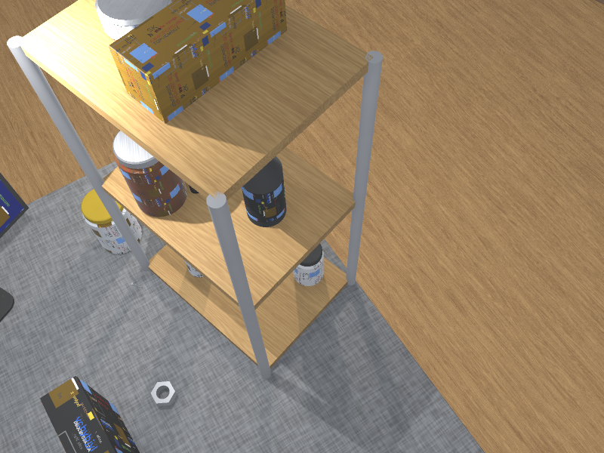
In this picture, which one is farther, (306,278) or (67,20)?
(306,278)

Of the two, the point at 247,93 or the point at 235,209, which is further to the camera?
the point at 235,209

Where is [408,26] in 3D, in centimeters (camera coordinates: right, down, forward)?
(50.0, -94.2, 281.5)

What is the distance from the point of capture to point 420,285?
216.1 cm

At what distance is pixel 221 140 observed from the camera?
2.036 feet

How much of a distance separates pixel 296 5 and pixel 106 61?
7.888ft

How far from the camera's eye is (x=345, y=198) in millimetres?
932

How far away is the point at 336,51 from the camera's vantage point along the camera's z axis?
0.679m

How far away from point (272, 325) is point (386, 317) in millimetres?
1031

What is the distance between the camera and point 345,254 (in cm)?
223.1

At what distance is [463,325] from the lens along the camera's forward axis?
2.083 metres

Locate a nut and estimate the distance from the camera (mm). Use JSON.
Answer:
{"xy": [158, 389], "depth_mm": 1093}

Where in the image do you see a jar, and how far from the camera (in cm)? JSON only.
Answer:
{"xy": [148, 178], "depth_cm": 82.9}

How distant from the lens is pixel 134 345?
1150mm

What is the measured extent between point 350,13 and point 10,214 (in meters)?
2.117

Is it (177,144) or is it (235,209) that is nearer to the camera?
(177,144)

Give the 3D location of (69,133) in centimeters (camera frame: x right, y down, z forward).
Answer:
(-32.7, -13.1, 83.7)

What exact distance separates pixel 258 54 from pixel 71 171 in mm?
1991

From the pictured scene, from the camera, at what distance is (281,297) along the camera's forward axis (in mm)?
1174
